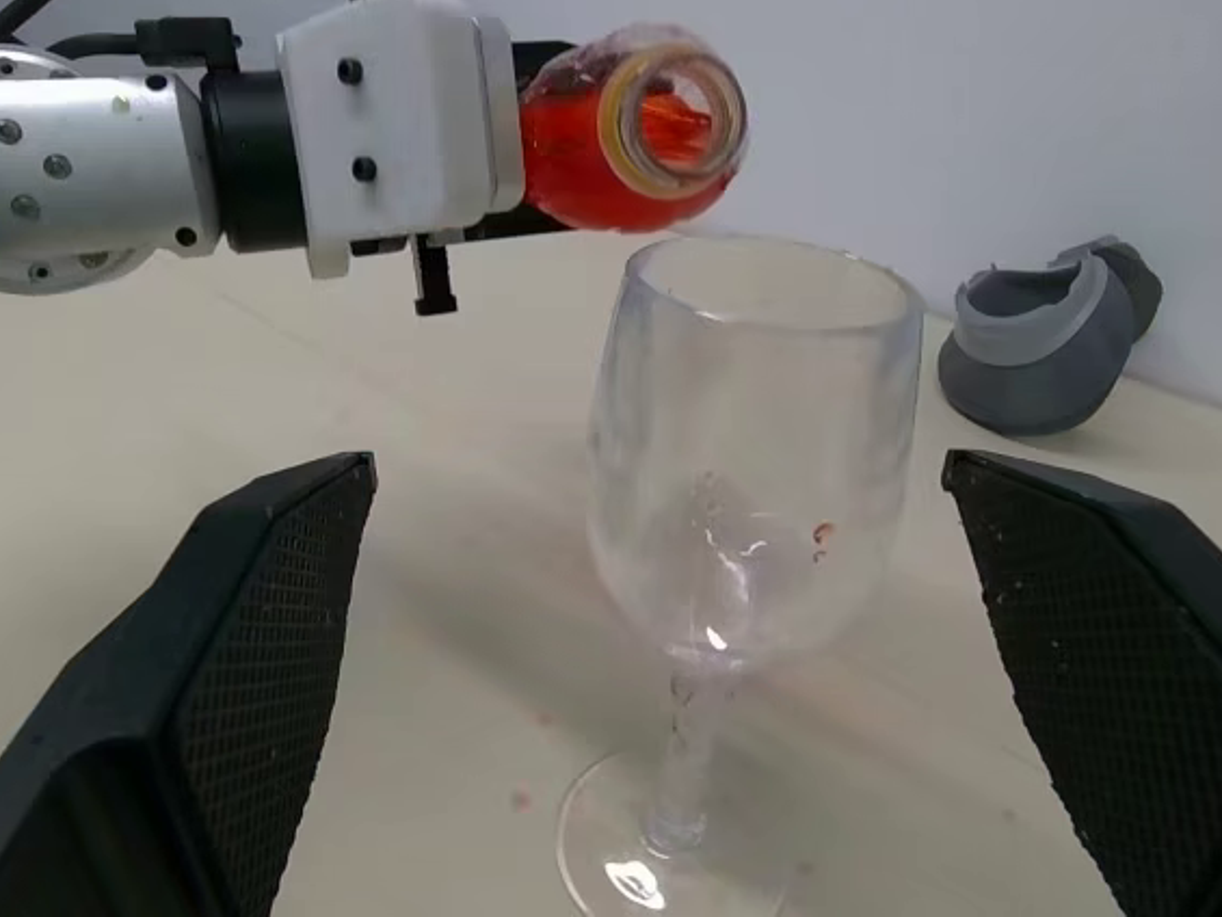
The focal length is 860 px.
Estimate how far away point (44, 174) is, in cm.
18.5
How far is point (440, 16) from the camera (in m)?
0.164
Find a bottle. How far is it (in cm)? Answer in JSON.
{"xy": [630, 130], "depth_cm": 18.5}
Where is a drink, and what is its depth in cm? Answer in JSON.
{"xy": [600, 169], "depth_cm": 19.1}
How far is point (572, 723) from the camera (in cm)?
29.9
